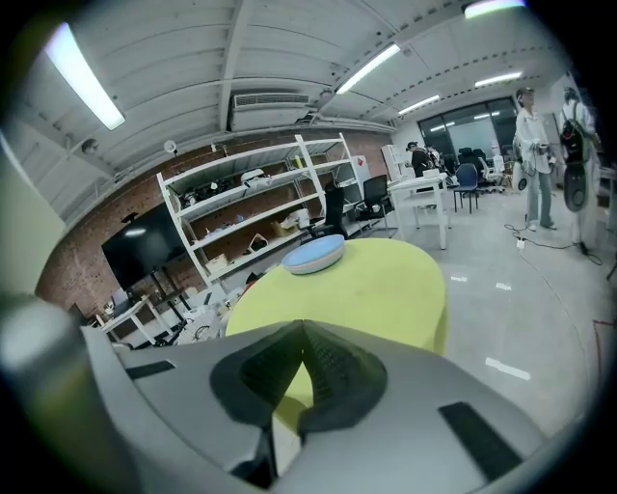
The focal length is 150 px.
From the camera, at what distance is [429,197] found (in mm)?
1311

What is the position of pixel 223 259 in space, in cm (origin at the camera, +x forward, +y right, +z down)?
(169.0, -103.3, 11.4)

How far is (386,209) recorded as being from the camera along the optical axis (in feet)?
6.751

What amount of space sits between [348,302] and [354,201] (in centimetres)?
293.2

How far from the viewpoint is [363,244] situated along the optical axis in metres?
0.533

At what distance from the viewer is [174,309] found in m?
1.583

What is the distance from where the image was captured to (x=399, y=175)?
3.986 meters

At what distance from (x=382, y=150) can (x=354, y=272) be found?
543.1cm

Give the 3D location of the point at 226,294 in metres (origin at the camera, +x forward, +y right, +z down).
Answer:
(2.154, -1.293, 0.733)

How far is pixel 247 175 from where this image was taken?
1709 millimetres

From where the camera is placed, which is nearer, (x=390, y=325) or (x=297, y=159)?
(x=390, y=325)

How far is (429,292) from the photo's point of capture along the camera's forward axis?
0.701 feet

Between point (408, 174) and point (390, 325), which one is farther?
point (408, 174)

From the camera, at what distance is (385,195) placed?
197.8 centimetres

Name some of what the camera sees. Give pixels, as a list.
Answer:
- plates (313,253)
- person (535,154)

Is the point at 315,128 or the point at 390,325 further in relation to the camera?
the point at 315,128

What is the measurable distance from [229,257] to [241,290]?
71.8 cm

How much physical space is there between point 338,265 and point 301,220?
1.731 m
